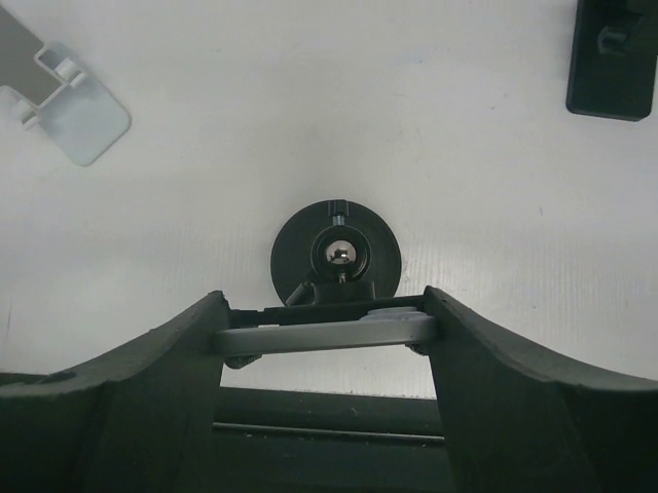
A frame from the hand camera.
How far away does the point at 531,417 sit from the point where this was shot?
About 0.070m.

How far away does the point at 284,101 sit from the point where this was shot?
About 0.363m.

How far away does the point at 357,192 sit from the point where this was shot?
About 0.356m.

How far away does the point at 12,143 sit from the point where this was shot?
About 0.370m.

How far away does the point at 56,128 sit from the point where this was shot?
About 0.367m.

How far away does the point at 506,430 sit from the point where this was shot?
About 0.080m.

